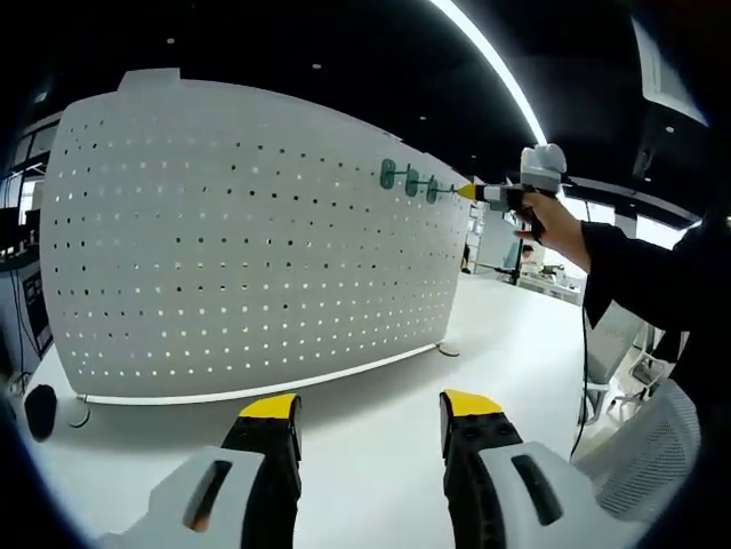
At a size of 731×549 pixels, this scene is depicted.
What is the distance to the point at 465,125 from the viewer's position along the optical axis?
2.79 metres

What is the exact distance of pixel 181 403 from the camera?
8.33 inches

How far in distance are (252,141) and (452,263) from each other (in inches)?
16.35

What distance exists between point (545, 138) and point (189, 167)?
141.31 inches

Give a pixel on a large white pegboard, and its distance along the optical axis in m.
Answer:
(251, 252), 0.240 m

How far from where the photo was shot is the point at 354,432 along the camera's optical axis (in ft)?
0.82

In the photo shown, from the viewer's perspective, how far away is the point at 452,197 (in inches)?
16.59

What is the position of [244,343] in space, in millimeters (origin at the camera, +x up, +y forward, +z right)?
(-74, 258, -147)

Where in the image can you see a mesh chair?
(645,463)

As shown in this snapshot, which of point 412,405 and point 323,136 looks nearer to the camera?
point 323,136

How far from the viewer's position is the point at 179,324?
0.669 feet

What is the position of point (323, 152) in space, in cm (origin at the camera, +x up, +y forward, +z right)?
(15.3, 25.6, -5.2)

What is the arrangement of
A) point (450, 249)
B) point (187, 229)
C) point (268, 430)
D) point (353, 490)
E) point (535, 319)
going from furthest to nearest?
point (535, 319)
point (450, 249)
point (187, 229)
point (353, 490)
point (268, 430)

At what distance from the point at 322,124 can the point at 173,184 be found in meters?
0.18

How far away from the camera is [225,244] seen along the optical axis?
22.0 centimetres

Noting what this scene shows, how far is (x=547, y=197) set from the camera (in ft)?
0.84

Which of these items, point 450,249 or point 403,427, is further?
point 450,249

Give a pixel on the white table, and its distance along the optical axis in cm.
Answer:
(377, 395), 33.1 cm

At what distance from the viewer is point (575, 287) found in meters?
2.69

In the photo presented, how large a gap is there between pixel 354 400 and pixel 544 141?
3.59 meters
